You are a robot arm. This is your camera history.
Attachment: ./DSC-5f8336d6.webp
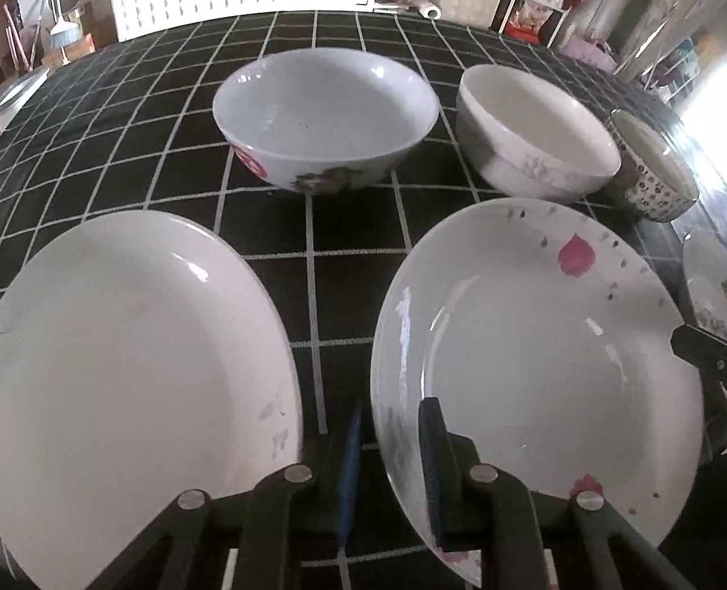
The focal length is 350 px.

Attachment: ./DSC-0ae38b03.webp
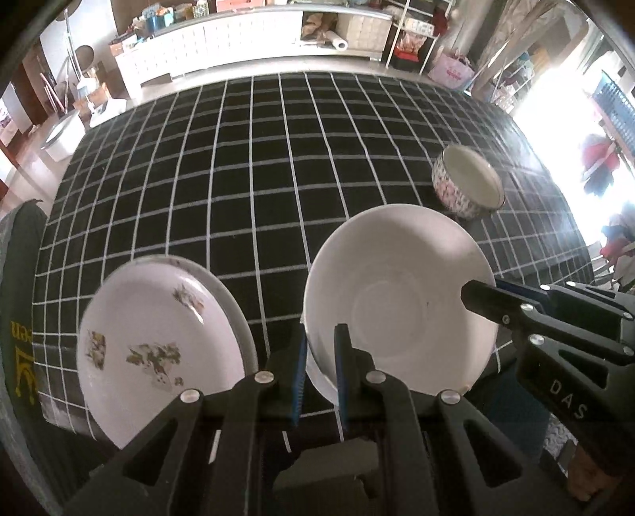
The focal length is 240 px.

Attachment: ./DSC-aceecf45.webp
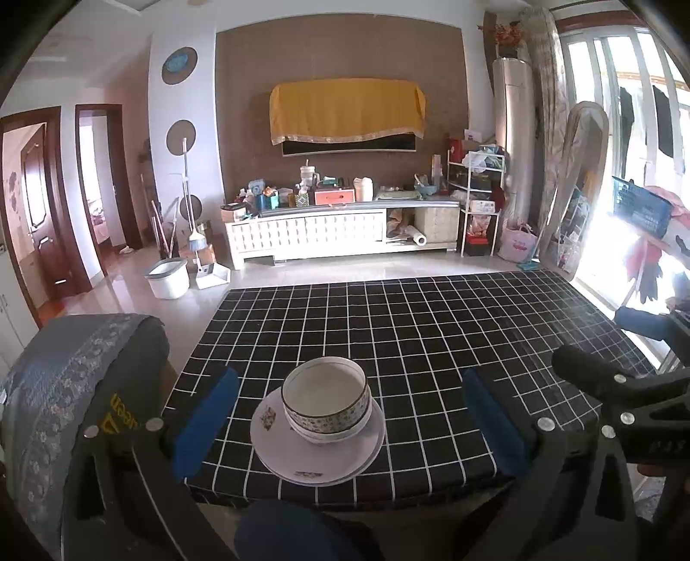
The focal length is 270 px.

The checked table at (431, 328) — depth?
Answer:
about 55.1 cm
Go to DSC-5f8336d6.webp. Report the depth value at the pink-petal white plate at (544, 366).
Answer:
about 15.0 cm
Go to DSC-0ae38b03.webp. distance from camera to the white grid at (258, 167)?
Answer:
about 28.1 cm
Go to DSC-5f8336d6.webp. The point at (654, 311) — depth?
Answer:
about 14.8 cm
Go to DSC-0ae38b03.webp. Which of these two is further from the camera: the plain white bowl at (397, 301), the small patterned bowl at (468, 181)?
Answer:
the small patterned bowl
